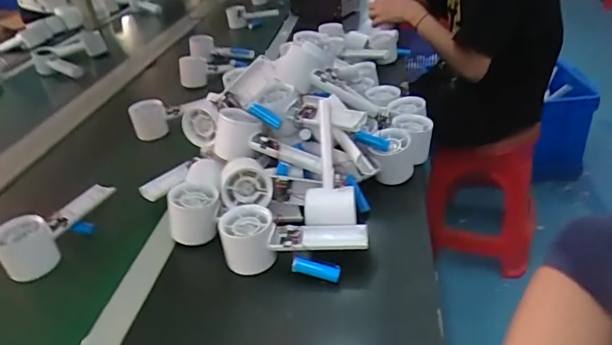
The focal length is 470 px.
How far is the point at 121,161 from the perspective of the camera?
0.827 meters

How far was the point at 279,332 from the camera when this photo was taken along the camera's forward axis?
446 mm

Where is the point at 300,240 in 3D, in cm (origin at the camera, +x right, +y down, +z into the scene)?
(-0.6, 7.4, 50.9)

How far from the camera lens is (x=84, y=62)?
136.3 centimetres

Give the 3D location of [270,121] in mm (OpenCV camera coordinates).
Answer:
(-46, -66, 602)

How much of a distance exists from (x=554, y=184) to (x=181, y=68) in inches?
60.75

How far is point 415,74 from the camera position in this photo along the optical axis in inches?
111.10

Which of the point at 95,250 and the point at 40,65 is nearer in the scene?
the point at 95,250

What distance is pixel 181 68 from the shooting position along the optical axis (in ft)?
3.440

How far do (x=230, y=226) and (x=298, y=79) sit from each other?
287 millimetres

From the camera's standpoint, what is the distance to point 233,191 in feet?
1.785

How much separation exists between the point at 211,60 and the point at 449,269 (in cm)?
89.3

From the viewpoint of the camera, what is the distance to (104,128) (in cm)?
81.0

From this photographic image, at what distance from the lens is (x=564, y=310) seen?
0.341 metres

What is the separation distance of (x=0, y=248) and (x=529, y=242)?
4.857ft

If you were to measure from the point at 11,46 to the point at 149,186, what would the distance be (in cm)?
127.9

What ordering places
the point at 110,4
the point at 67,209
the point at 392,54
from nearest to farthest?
the point at 67,209
the point at 392,54
the point at 110,4

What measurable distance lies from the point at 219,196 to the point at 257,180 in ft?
0.160

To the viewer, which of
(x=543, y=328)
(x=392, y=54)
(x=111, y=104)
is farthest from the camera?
(x=392, y=54)

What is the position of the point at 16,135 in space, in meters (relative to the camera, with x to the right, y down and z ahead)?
(-0.880, -0.114, 1.434)

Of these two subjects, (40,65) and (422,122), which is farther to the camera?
(40,65)

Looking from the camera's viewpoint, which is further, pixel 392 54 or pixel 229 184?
pixel 392 54

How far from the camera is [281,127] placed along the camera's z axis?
23.99 inches
